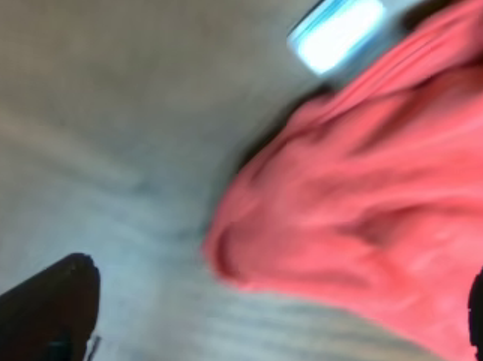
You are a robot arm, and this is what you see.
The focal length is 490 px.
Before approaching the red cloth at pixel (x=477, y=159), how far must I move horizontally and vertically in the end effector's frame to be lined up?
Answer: It's 8.8 centimeters right and 4.7 centimeters down.
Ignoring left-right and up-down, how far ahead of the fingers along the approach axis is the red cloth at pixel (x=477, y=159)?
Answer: That'd be 12.0 centimeters.
